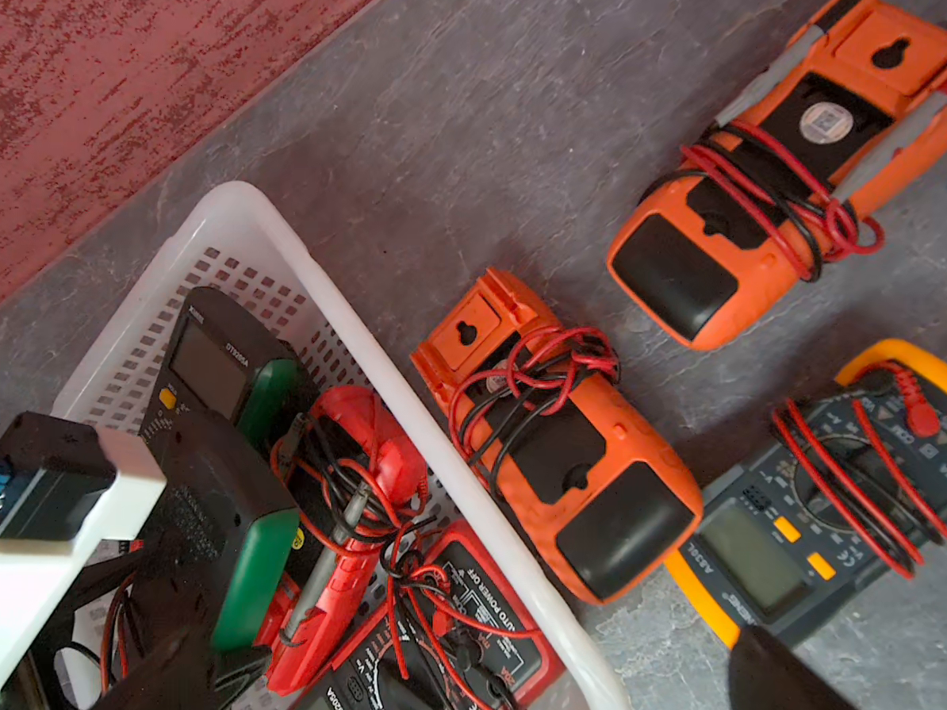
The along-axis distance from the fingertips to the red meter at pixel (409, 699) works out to 4.4 inches.
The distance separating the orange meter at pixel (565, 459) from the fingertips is 6.8 inches.
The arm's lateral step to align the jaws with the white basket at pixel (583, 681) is 1.7 inches to the right.
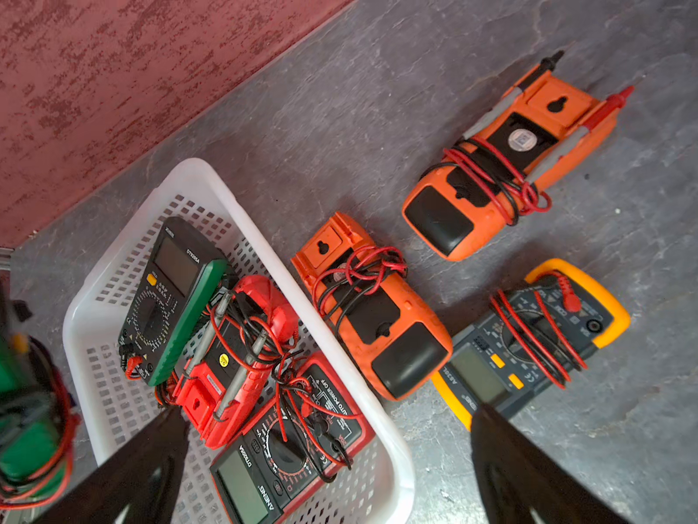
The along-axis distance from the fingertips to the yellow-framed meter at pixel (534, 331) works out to 4.4 inches.
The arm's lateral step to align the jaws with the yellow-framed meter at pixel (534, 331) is 6.1 inches to the right.
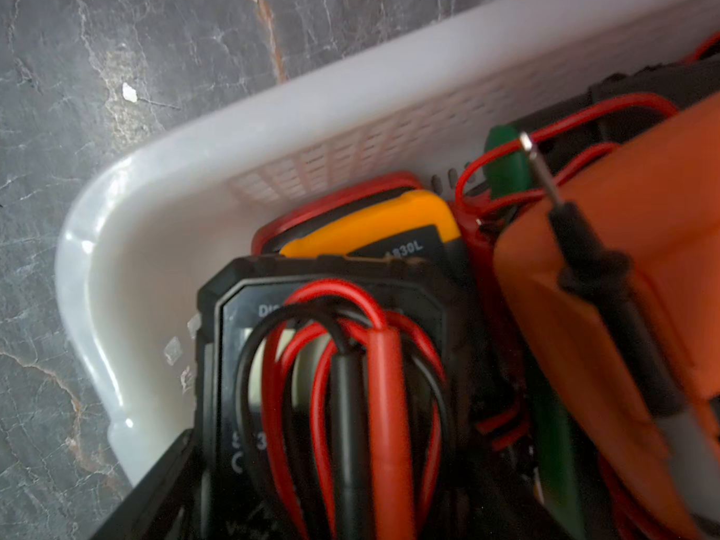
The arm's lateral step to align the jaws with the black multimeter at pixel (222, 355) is 0.9 inches to the left.
